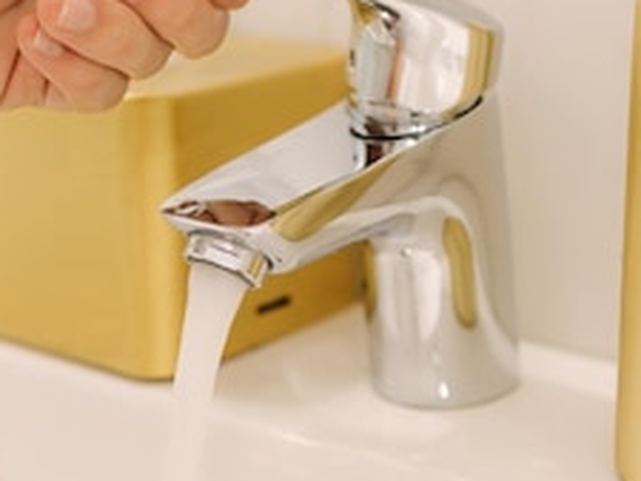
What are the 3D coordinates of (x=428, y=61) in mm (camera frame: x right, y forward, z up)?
(33, 522, 55)

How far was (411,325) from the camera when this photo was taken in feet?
1.93

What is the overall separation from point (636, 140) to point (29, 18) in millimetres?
214

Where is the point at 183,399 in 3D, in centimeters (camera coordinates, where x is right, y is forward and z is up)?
(-4, 51, -5)

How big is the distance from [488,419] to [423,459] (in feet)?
0.15

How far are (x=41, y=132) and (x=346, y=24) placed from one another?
0.13 metres

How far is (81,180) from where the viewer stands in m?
0.62

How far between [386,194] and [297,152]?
34 mm

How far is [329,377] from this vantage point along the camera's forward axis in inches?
24.5

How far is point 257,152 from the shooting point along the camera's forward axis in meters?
0.53

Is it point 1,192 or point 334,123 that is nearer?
point 334,123

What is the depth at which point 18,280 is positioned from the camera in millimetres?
656

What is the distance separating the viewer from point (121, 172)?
0.61 m

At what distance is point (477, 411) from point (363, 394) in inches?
1.7

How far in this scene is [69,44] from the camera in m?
0.55

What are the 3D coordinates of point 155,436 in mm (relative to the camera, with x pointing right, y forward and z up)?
(-60, 610, -72)

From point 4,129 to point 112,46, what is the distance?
4.3 inches

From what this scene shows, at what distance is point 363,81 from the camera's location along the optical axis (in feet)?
1.74

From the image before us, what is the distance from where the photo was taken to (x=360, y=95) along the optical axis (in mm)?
534

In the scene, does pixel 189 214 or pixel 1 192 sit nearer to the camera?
pixel 189 214
